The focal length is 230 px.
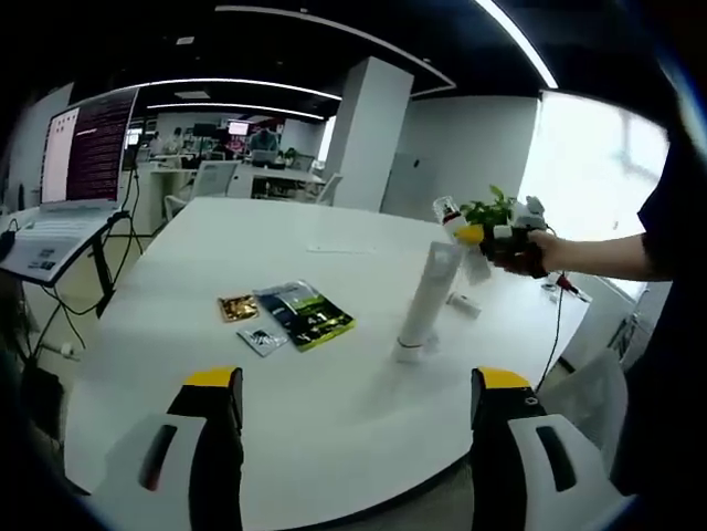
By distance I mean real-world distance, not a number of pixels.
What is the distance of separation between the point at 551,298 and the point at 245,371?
45.20 inches

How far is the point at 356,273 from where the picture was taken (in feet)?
1.876

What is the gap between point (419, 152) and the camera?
3449mm

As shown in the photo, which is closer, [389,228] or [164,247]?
[164,247]

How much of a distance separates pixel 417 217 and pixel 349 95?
83.76 inches

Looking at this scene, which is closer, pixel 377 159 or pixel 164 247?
pixel 164 247

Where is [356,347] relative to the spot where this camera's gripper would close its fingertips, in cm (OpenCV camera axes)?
(0.0, 7.6, 21.8)

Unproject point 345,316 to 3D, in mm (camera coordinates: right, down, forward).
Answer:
(-22, 89, 399)

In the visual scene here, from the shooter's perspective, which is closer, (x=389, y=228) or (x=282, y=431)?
(x=282, y=431)

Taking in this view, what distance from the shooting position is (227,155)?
3224 millimetres

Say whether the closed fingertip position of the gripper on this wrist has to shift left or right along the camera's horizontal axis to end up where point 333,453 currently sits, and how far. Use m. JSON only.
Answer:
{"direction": "left", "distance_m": 0.023}

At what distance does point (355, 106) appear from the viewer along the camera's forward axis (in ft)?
8.341

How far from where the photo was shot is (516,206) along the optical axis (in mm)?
353

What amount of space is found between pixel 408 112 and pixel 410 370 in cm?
464.0

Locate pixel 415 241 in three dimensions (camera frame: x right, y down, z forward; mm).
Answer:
(251, -102, 992)

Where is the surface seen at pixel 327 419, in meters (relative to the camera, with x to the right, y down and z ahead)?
(-0.034, 0.173, 0.220)

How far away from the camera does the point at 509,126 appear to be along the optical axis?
204.7cm

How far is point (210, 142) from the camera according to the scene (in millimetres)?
4148

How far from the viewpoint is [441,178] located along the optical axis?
3.083 m

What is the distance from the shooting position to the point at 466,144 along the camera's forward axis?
2.653m

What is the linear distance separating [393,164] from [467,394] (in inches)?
167.42

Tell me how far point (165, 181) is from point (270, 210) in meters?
2.088

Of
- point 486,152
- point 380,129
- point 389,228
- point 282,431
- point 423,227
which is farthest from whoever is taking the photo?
point 380,129

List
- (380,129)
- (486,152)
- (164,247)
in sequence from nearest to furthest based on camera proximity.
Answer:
(164,247) → (486,152) → (380,129)

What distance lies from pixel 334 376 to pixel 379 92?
333.6cm

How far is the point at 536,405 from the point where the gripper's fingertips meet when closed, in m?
0.098

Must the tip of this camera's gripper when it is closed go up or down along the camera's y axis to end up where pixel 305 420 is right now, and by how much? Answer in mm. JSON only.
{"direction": "down", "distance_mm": 121}
